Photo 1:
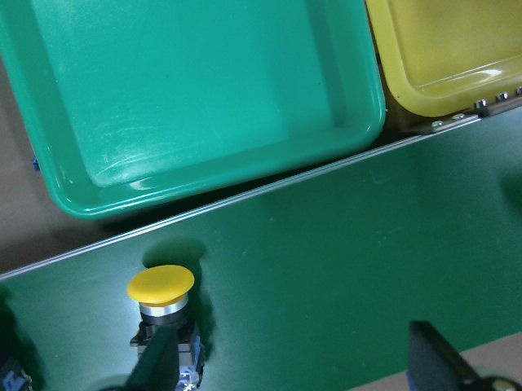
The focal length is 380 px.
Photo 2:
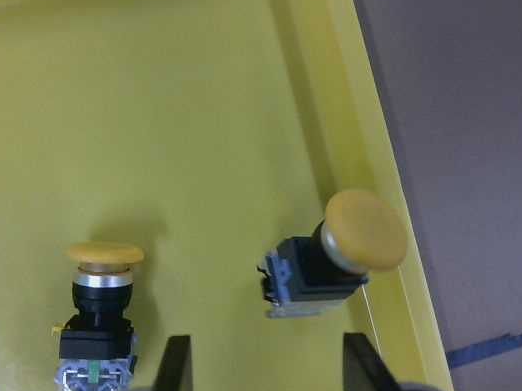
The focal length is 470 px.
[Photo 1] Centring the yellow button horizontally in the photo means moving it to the right.
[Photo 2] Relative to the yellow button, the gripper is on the left.
